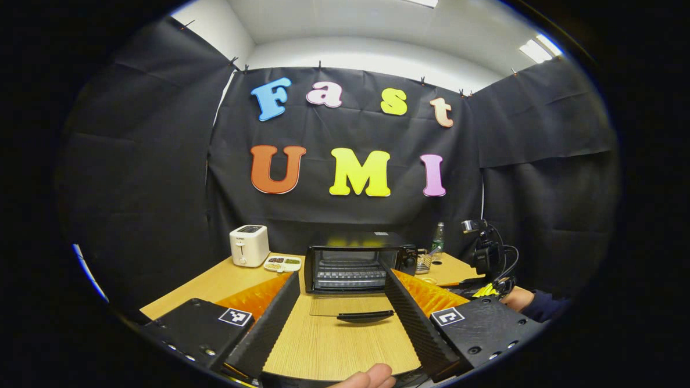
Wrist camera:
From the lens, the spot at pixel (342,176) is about 97.1 centimeters away.
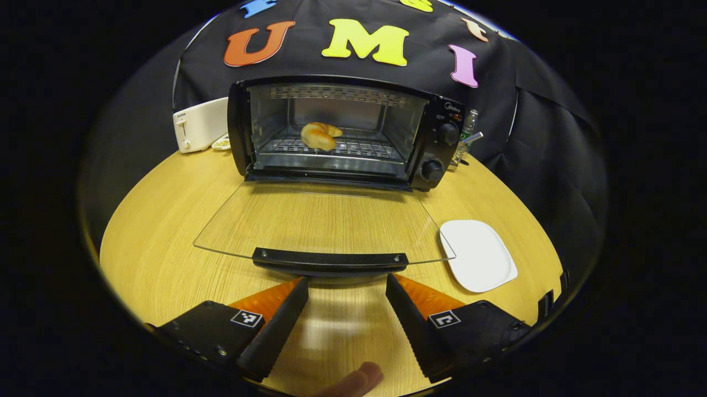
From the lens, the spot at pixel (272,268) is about 13.0 centimeters away.
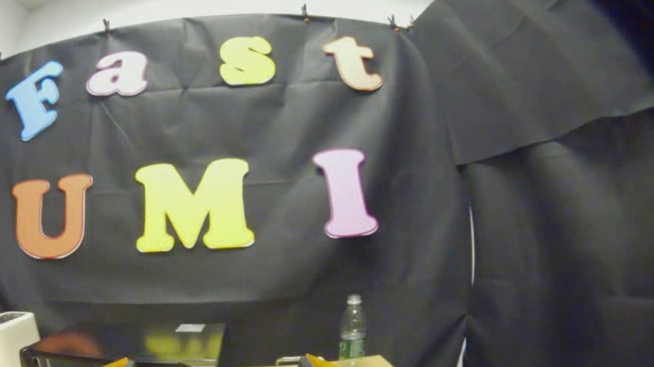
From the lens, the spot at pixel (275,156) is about 102.3 centimeters away.
